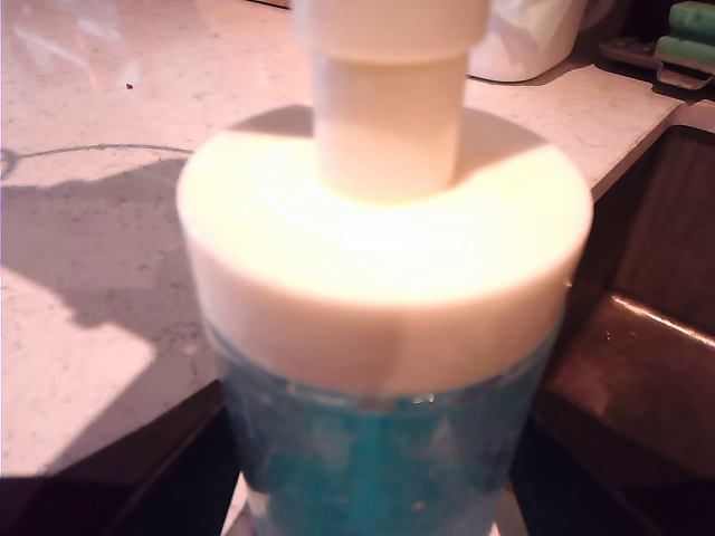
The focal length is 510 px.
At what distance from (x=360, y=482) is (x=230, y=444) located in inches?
1.68

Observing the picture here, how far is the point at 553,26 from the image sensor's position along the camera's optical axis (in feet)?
1.36

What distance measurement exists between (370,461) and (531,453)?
47mm

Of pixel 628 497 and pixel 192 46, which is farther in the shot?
pixel 192 46

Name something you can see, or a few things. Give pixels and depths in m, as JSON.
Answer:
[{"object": "plunger knob", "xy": [385, 112], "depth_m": 0.061}, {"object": "soap dispenser", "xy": [380, 279], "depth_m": 0.059}]

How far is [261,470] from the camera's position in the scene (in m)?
0.09

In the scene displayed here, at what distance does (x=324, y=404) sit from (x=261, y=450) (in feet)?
0.07

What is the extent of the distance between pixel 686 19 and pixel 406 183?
454 mm

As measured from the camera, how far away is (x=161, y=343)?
202mm

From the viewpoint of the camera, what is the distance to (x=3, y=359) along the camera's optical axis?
19.3 cm

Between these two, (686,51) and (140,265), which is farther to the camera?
(686,51)

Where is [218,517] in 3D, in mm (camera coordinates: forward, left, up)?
(107, 30, -52)

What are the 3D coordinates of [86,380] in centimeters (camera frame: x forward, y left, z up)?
(18.7, 10.1, -4.1)

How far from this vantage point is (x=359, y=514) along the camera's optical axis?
3.23 inches

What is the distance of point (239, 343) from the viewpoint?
0.217 ft

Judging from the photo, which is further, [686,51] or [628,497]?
[686,51]

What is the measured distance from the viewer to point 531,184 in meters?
0.07

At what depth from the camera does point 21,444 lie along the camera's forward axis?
6.53 inches
